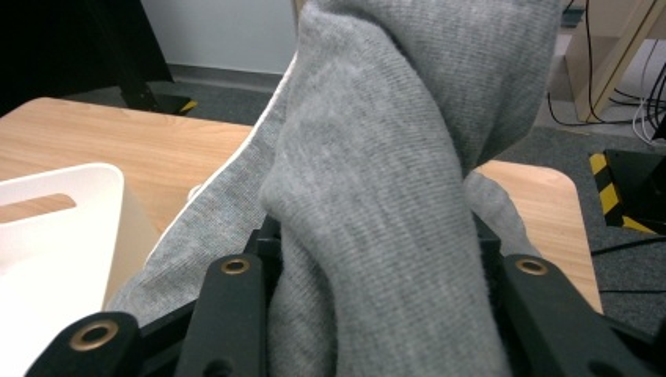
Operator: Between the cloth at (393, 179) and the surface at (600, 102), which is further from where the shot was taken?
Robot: surface at (600, 102)
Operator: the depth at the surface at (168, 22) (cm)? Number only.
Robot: 161
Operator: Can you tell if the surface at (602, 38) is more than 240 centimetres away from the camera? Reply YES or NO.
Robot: NO.
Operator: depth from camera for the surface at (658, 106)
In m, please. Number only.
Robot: 1.28
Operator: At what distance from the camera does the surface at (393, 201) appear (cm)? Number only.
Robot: 6
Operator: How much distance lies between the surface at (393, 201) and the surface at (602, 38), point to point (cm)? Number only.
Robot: 149
